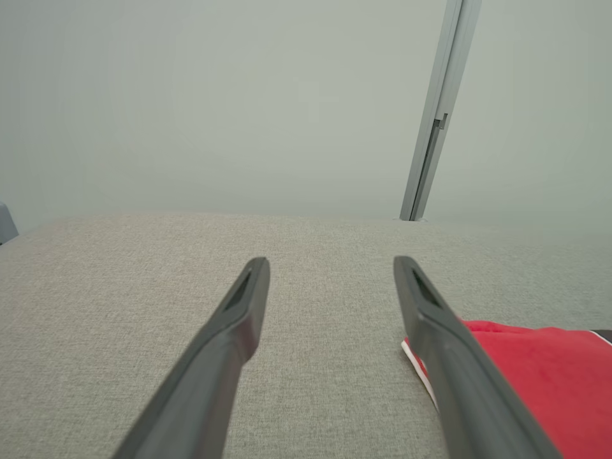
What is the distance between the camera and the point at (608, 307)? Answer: ~294 mm
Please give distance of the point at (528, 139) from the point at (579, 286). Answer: ~517 mm
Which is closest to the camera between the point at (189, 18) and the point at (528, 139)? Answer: the point at (189, 18)
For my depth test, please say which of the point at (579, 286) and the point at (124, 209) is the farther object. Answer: the point at (124, 209)
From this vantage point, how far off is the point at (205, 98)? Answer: ~676 mm
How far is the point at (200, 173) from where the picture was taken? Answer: ~749 mm
